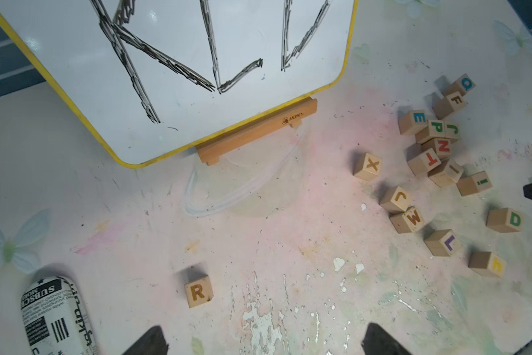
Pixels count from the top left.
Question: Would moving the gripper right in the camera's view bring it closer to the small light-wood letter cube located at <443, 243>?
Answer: Yes

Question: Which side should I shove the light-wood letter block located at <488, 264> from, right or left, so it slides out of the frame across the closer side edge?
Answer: Left

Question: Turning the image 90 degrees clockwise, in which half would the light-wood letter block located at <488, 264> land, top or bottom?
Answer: Bottom

